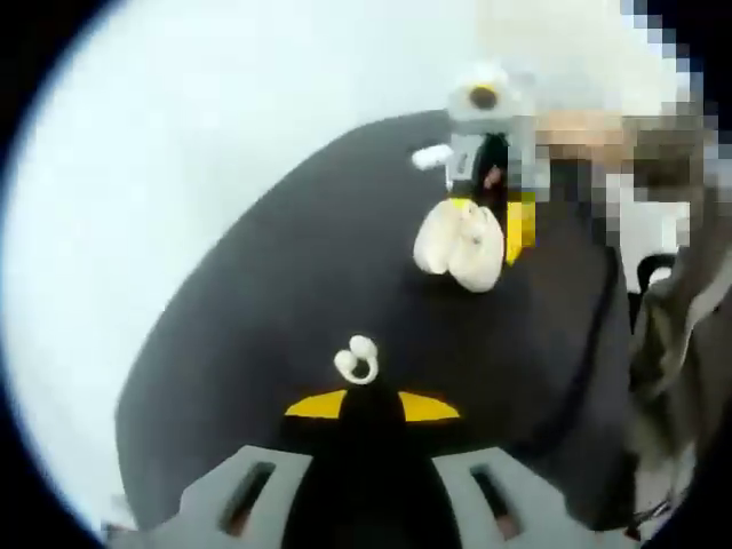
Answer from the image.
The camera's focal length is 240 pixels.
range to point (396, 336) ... 16 centimeters.
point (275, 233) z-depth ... 35 centimeters.
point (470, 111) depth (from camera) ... 16 centimeters.
